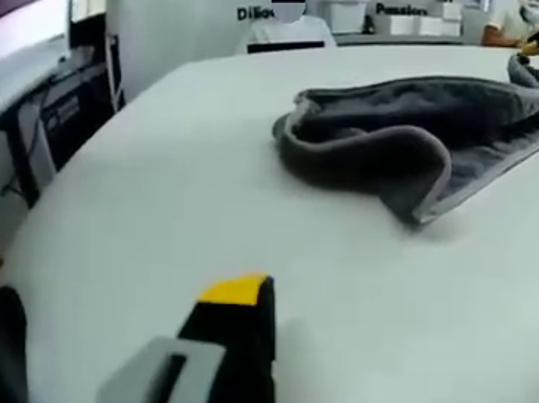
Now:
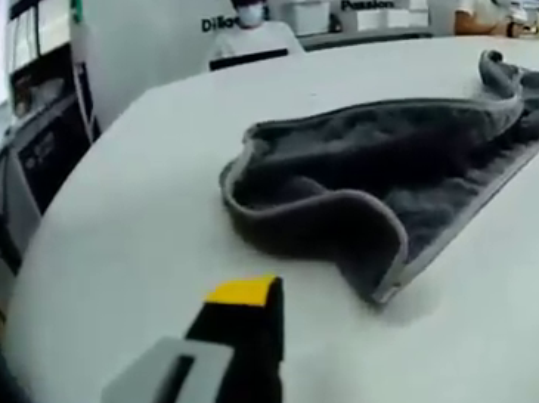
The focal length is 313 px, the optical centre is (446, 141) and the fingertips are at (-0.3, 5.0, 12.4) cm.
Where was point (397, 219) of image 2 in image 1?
[445, 149]
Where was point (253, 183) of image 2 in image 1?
[307, 130]
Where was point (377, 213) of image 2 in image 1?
[428, 143]
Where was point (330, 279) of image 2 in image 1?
[371, 207]
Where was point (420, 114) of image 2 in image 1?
[459, 89]
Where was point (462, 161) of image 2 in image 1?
[491, 133]
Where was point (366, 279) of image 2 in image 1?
[410, 198]
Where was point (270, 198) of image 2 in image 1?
[326, 139]
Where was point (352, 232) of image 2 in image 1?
[400, 164]
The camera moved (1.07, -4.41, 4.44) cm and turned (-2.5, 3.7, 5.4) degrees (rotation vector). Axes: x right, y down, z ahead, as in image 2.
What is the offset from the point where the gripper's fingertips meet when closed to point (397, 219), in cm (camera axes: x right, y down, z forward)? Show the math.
Same point in image 1: (445, 149)
Lens distortion: small
Corrected for the turn = (445, 149) rotated by (2.5, -3.7, -5.4) degrees = (425, 136)
Disparity in y = 136 - 219 = -83 px
Pixels from centre = 136 - 141 = -5 px
Depth = (focal length × move down - pixels from centre × move ahead) / disparity = (313 × (-4.41) - (-5) × 4.44) / (-83) = (-1380.33 - (-22.2)) / (-83) = -1358.13 / (-83) = 16.4 cm
Right of the camera ≈ -2.7 cm
Down from the camera ≈ 4.2 cm
From the fingertips = (right, down, depth) - fingertips = (-2.7, 4.2, 16.4) - (-0.3, 5.0, 12.4) = (-2.4, -0.8, 4.0) cm
Between the fingers? no
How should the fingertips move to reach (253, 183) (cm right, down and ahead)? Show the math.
Same point in image 1: (307, 130)
Lens distortion: too large to triangulate
Depth by eye ≈ 22.8 cm
Right of the camera ≈ -16.5 cm
Down from the camera ≈ 3.6 cm
From the fingertips = (right, down, depth) - fingertips = (-16.5, 3.6, 22.8) - (-0.3, 5.0, 12.4) = (-16.2, -1.4, 10.4) cm
Between the fingers? no
